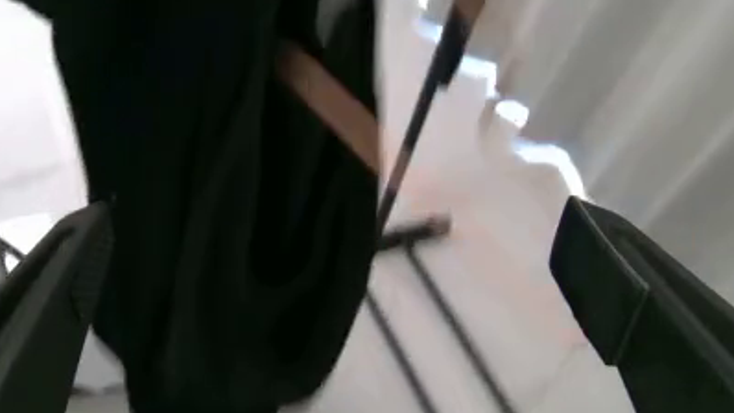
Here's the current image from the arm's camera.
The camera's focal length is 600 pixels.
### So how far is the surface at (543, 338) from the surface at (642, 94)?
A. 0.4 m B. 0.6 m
B

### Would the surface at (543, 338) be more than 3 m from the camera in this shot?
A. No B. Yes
A

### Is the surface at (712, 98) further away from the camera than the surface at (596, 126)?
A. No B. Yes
A

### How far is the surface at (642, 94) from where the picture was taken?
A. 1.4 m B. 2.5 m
A

